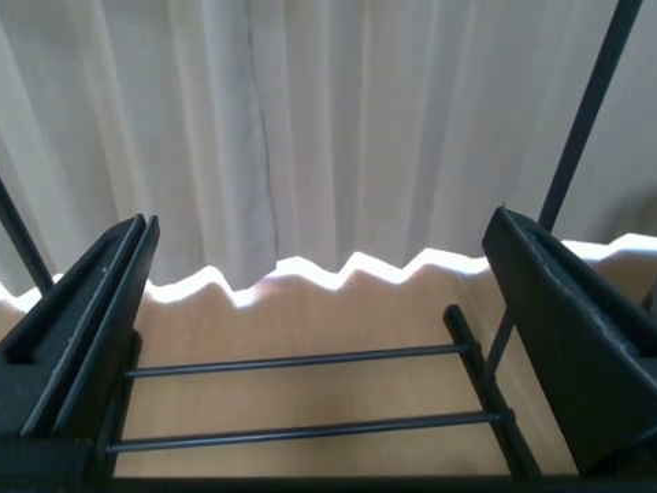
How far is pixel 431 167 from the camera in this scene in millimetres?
1049

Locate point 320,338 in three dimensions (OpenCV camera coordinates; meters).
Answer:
(-0.022, 0.212, 1.045)

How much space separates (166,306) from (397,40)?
801mm

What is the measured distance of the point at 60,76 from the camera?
80.6cm

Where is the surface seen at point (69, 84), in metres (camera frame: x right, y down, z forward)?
(-0.501, -0.314, 0.820)

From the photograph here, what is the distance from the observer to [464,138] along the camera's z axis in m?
1.018

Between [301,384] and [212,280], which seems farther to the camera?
[212,280]

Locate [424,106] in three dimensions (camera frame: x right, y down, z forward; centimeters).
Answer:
(19.3, -28.8, 94.1)

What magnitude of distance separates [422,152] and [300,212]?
31.2 cm

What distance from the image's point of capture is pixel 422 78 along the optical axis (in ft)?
2.975

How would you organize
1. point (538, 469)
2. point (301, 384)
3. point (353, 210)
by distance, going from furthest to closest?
point (353, 210) > point (301, 384) > point (538, 469)

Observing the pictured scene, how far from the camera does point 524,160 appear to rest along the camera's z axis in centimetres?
106.9

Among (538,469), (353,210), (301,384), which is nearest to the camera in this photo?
(538,469)

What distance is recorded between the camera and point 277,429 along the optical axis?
33.91 inches

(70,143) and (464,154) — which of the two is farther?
(464,154)

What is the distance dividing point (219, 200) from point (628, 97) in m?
0.893

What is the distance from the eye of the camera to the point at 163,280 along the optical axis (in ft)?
3.689

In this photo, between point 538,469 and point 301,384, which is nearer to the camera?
point 538,469

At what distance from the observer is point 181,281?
45.10 inches

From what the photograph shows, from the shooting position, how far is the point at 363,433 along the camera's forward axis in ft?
2.829

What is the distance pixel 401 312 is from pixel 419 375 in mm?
182

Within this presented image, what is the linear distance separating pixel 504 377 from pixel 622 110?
2.034 feet

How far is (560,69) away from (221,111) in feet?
2.226
